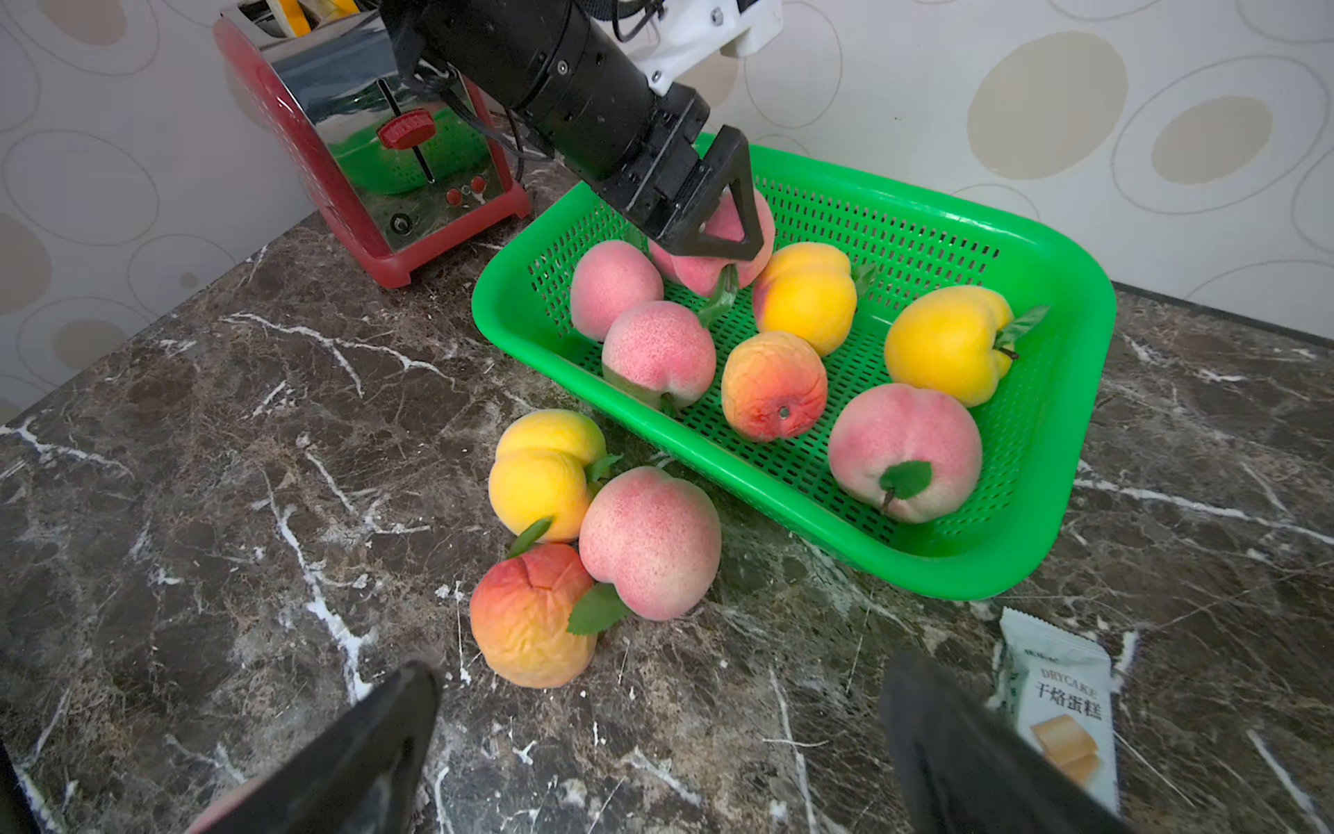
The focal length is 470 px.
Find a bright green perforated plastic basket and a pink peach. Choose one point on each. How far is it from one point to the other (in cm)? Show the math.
Bright green perforated plastic basket: pixel (933, 238), depth ≈ 34.5 cm
Pink peach: pixel (650, 536), depth ≈ 24.8 cm
Difference across the image ≈ 27.4 cm
Depth difference = 34.5 - 24.8 = 9.7 cm
Total distance = √(difference across the image² + depth difference²) = √(27.4² + 9.7²) = 29.1 cm
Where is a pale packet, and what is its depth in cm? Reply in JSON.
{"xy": [1053, 664], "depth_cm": 25.1}
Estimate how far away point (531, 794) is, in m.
0.257
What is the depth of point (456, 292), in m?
0.488
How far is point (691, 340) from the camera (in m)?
0.320
